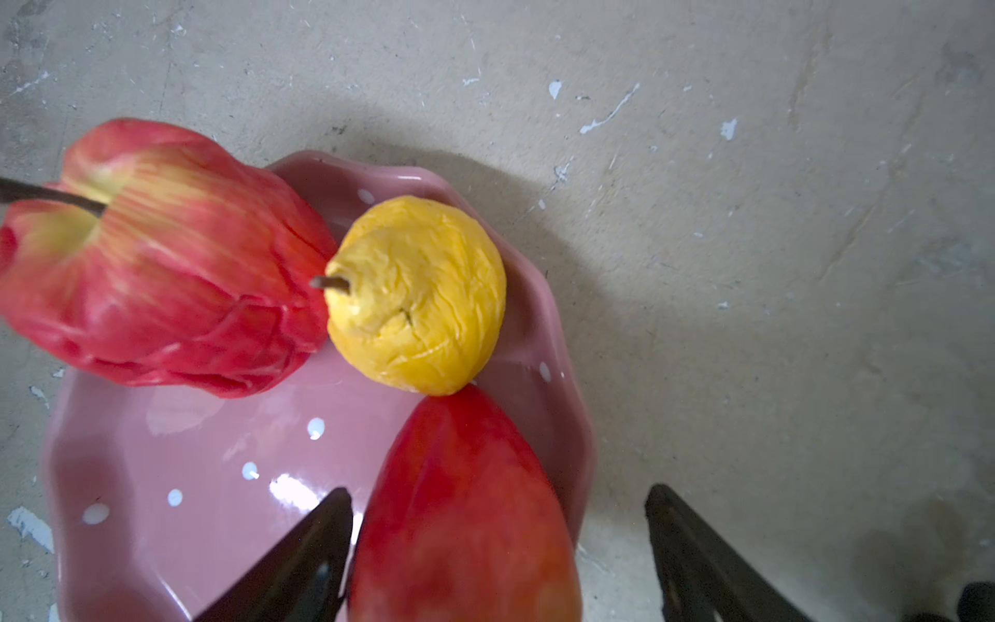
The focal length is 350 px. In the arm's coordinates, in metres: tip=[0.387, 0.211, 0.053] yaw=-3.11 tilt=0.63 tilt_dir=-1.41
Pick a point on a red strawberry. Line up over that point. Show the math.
Red strawberry: pixel (463, 512)
Spot straight below the gripper: (497, 509)
Gap right in the picture: about -0.007 m
Gap up in the picture: about 0.004 m
Picture right, in the arm's axes = (cos(yaw), sin(yaw)) = (cos(-3.11), sin(-3.11)) = (-1.000, -0.032)
Picture up, in the arm's axes = (-sin(yaw), cos(yaw)) = (0.032, -1.000)
Move = gap right * picture right + gap up * picture up = -0.007 * (-1.000, -0.032) + 0.004 * (0.032, -1.000) = (0.007, -0.004) m
New position = tip + move = (0.387, 0.211) + (0.007, -0.004) = (0.394, 0.207) m
Distance to move = sqrt(0.007^2 + (-0.004)^2) = 0.008 m
Lined up already (within 0.02 m)? 0.008 < 0.02, so yes
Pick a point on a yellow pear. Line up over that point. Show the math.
Yellow pear: pixel (420, 296)
Spot straight below the gripper: (497, 509)
Gap right in the picture: about -0.016 m
Gap up in the picture: about 0.051 m
Picture right, in the arm's axes = (cos(yaw), sin(yaw)) = (cos(-3.11), sin(-3.11)) = (-1.000, -0.032)
Picture up, in the arm's axes = (-sin(yaw), cos(yaw)) = (0.032, -1.000)
Move = gap right * picture right + gap up * picture up = -0.016 * (-1.000, -0.032) + 0.051 * (0.032, -1.000) = (0.018, -0.050) m
New position = tip + move = (0.387, 0.211) + (0.018, -0.050) = (0.405, 0.161) m
Distance to move = sqrt(0.018^2 + (-0.050)^2) = 0.053 m
Lined up already (within 0.02 m)? 0.053 >= 0.02, so no
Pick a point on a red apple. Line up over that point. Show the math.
Red apple: pixel (161, 258)
Spot straight below the gripper: (497, 509)
Gap right in the picture: about -0.068 m
Gap up in the picture: about 0.055 m
Picture right, in the arm's axes = (cos(yaw), sin(yaw)) = (cos(-3.11), sin(-3.11)) = (-1.000, -0.032)
Picture up, in the arm's axes = (-sin(yaw), cos(yaw)) = (0.032, -1.000)
Move = gap right * picture right + gap up * picture up = -0.068 * (-1.000, -0.032) + 0.055 * (0.032, -1.000) = (0.070, -0.053) m
New position = tip + move = (0.387, 0.211) + (0.070, -0.053) = (0.457, 0.158) m
Distance to move = sqrt(0.070^2 + (-0.053)^2) = 0.088 m
Lined up already (within 0.02 m)? 0.088 >= 0.02, so no
